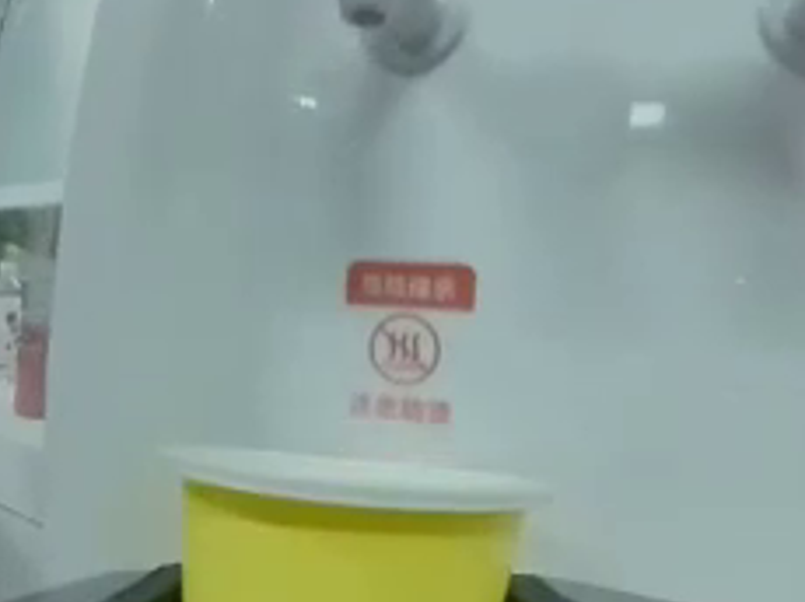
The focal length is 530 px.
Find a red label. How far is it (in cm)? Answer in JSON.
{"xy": [379, 281], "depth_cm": 13.8}
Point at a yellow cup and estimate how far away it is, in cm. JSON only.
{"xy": [348, 586], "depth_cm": 9.4}
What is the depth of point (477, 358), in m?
0.129
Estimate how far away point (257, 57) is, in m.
0.146
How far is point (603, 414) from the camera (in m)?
0.118
